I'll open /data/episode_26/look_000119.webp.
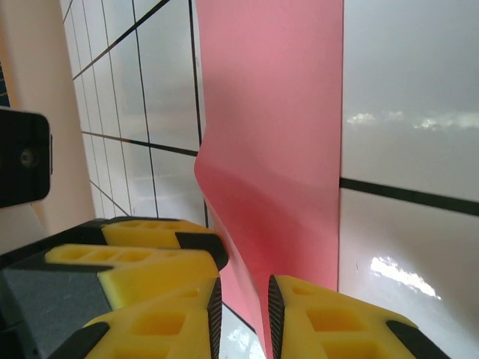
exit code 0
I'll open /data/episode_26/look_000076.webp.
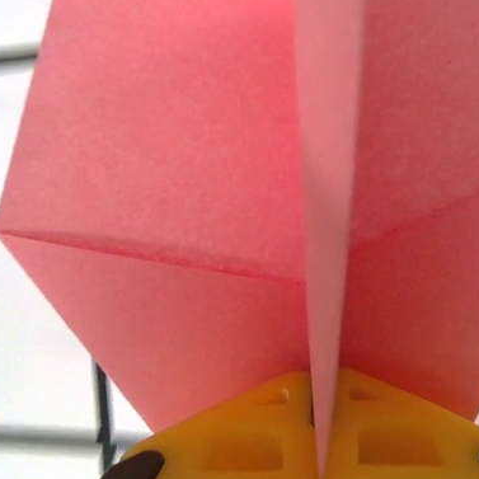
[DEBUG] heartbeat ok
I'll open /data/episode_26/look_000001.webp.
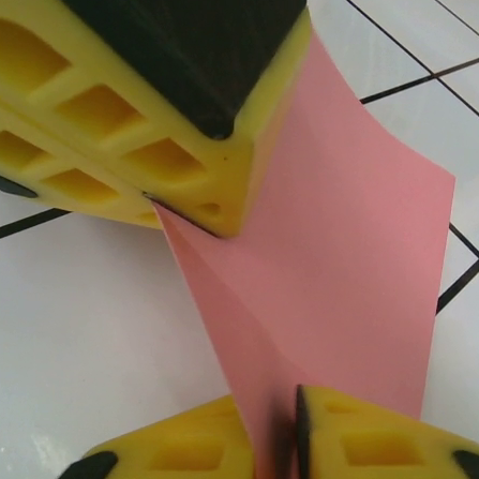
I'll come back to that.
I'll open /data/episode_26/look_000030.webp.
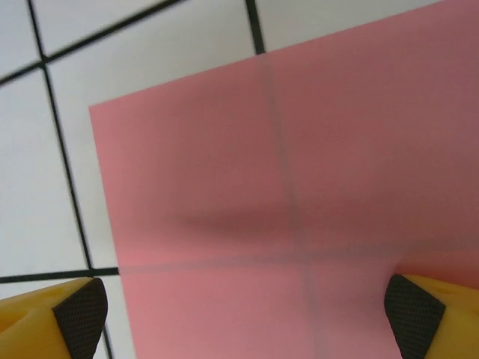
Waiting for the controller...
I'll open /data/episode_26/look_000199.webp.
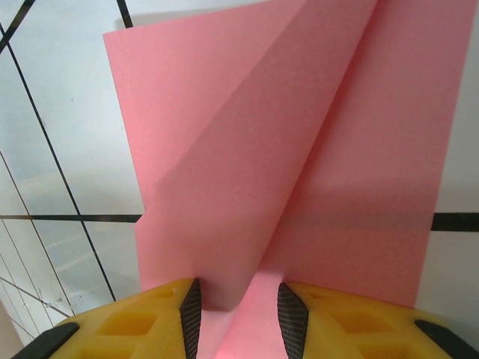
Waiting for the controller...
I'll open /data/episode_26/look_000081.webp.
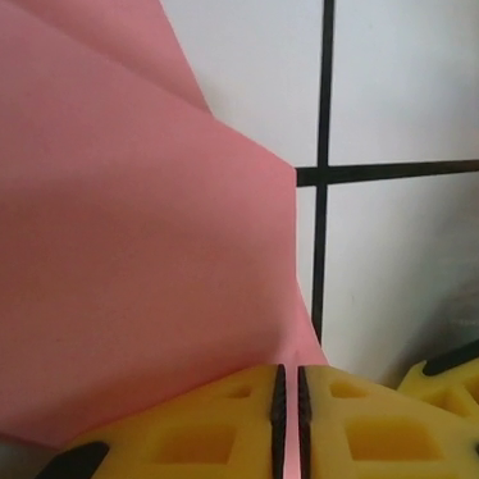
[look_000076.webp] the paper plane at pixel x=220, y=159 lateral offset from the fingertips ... Left 14 mm.
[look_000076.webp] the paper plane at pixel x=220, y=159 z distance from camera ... 67 mm.
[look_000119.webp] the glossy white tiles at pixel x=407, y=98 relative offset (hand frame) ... Right 45 mm, up 57 mm and forward 17 mm.
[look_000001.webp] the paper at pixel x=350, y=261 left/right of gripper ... Right.
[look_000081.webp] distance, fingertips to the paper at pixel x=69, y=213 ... 54 mm.
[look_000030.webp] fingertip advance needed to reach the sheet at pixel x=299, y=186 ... 21 mm.
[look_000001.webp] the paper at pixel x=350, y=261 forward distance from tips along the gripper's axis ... 55 mm.
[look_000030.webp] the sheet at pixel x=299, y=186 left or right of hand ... Right.
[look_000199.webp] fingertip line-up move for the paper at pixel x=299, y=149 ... Right 11 mm and up 50 mm.
